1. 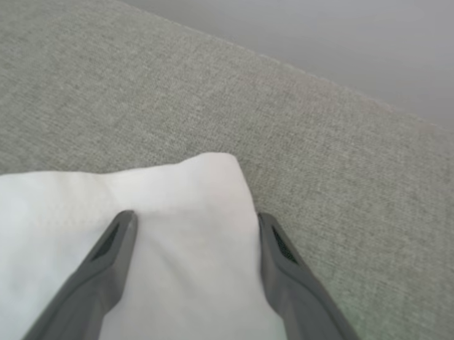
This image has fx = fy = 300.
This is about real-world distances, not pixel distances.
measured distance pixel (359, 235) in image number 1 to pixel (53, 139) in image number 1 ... 5 inches
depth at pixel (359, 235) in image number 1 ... 5 inches
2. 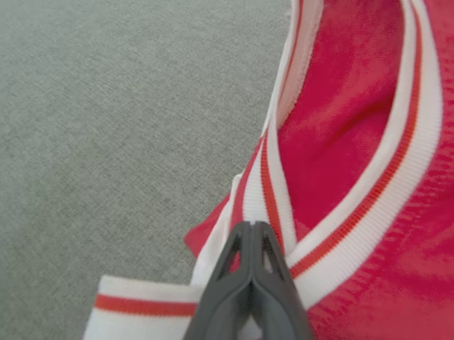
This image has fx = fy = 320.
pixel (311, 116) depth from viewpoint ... 5 inches
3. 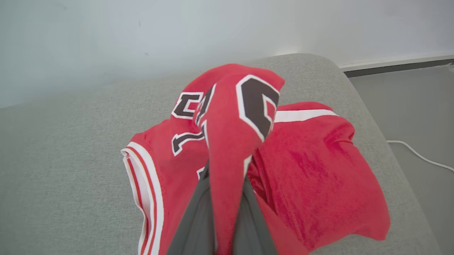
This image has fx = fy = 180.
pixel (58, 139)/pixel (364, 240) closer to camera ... pixel (364, 240)
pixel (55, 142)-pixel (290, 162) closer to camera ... pixel (290, 162)
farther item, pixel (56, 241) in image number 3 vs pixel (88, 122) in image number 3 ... pixel (88, 122) in image number 3
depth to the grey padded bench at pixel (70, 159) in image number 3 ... 12 inches
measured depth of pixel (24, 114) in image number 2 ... 8 inches
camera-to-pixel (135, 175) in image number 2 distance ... 7 inches
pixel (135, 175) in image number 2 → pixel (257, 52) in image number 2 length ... 4 inches
